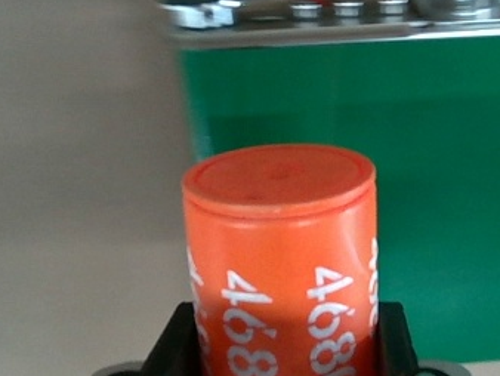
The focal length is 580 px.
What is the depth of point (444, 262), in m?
0.226
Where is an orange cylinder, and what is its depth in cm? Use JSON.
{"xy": [283, 293], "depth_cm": 12.3}
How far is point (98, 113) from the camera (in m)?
0.267
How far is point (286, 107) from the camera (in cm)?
19.6
